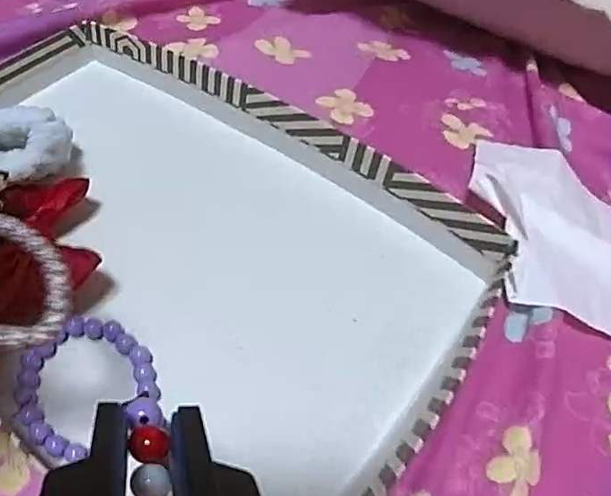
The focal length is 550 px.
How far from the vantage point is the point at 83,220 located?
0.914ft

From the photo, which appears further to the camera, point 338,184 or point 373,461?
point 338,184

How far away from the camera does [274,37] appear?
44.0 cm

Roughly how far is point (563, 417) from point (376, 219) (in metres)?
0.15

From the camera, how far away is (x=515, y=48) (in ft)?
1.65

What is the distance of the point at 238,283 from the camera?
26.9 centimetres

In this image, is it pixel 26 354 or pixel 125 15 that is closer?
pixel 26 354

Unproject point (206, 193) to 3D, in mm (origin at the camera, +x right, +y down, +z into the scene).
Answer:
(-55, -31, 305)

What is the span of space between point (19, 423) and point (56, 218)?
110 millimetres

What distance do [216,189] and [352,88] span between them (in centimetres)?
15.7

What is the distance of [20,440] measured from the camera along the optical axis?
187 mm

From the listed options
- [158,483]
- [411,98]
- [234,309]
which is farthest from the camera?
[411,98]

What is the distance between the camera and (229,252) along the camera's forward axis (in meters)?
0.28

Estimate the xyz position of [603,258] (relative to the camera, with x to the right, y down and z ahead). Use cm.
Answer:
(19.1, 0.3, 31.1)

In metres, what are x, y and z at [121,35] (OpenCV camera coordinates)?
(-0.121, -0.152, 0.351)

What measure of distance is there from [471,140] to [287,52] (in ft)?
0.52

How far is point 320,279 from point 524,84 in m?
0.32

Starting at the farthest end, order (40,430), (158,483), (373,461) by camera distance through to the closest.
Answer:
(373,461) → (40,430) → (158,483)

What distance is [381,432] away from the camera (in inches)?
9.11

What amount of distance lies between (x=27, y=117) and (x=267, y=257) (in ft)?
0.49

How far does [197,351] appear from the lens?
0.788 feet

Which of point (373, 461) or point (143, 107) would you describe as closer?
point (373, 461)

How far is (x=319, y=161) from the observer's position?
32.1 cm
